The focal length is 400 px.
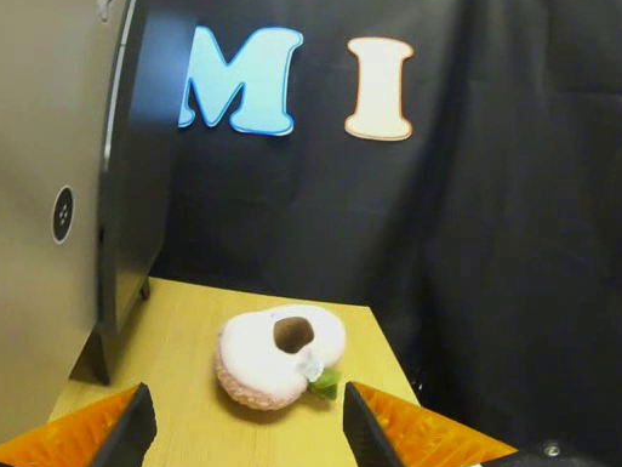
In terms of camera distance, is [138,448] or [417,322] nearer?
[138,448]

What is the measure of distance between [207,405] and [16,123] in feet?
1.380

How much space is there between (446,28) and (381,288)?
0.824 metres

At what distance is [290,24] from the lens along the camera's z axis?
2.695 feet

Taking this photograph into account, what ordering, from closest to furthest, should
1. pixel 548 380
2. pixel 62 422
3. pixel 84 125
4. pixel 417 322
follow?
pixel 62 422 → pixel 84 125 → pixel 548 380 → pixel 417 322

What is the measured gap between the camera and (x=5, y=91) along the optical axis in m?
0.130

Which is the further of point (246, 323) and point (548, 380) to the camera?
point (548, 380)

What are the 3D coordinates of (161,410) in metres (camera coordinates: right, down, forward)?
(-0.169, 0.245, 0.399)

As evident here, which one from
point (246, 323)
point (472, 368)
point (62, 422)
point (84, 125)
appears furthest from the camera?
point (472, 368)

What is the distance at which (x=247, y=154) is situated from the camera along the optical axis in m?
0.831

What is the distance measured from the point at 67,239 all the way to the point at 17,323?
9.1cm

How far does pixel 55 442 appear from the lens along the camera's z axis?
0.266 ft

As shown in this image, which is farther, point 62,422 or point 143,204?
point 143,204

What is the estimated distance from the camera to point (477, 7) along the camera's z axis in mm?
910

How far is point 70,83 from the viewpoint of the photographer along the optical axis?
0.198 metres

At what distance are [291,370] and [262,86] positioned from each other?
68.2 cm

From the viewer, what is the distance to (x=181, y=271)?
0.843 metres

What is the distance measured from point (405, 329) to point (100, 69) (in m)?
0.950

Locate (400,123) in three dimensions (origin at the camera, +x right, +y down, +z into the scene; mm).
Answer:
(226, -300, 900)

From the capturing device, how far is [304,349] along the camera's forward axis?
47.4cm

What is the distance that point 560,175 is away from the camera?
2.290 ft

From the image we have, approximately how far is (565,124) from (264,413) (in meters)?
0.846

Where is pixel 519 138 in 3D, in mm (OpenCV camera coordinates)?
(494, -237, 791)
